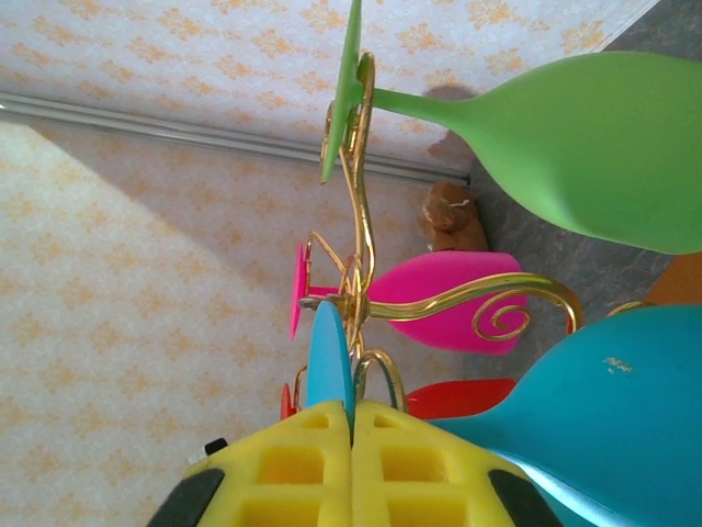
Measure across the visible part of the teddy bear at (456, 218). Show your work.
True span ~ 10.1 cm
Endpoints: (423, 228), (477, 212)
Span in the image = sqrt((477 - 423)**2 + (228 - 212)**2) = 56 px
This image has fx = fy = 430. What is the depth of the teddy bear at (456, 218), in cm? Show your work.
Depth = focal length * true span / span in the image = 430 * 10.1 / 56 = 77.6 cm
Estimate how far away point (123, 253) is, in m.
0.790
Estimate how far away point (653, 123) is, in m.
0.160
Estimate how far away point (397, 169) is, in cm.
89.9
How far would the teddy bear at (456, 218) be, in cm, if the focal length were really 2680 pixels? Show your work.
Depth = focal length * true span / span in the image = 2680 * 10.1 / 56 = 483.4 cm
